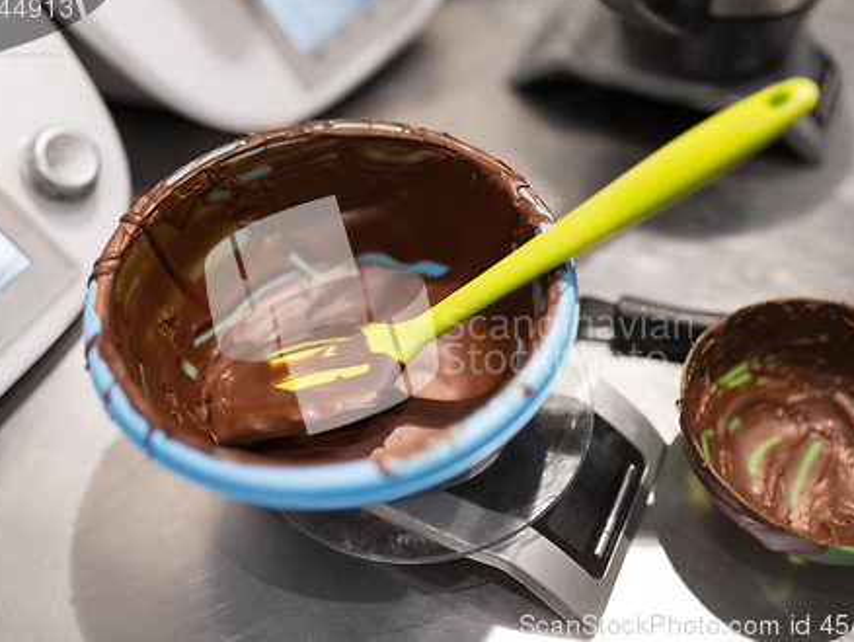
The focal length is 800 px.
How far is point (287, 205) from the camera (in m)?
0.413
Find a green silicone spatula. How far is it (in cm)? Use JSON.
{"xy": [593, 219], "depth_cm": 33.2}
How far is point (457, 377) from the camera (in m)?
0.408
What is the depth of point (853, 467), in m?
0.403
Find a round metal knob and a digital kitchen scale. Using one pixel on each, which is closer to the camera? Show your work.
Round metal knob: pixel (61, 162), depth ~ 45.5 cm
Digital kitchen scale: pixel (527, 502), depth ~ 37.8 cm
Comparison: 37.8 < 45.5
Answer: digital kitchen scale
